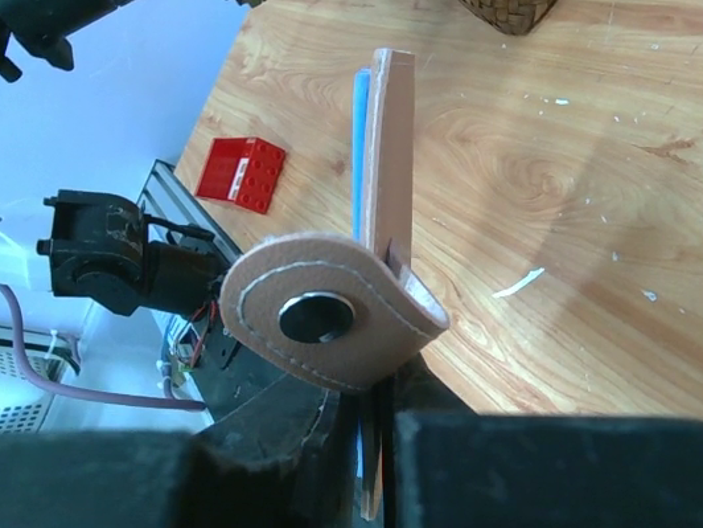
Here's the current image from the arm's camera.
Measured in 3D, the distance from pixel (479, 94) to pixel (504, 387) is 188 millimeters.
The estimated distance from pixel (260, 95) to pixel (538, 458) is 620 millimeters.
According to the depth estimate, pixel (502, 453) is 33 millimeters from the camera.
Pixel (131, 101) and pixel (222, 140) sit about 253 millimeters from each other.
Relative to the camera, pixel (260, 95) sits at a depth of 613 millimeters.
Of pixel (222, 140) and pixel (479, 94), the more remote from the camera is pixel (222, 140).
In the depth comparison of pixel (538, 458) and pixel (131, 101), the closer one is pixel (538, 458).
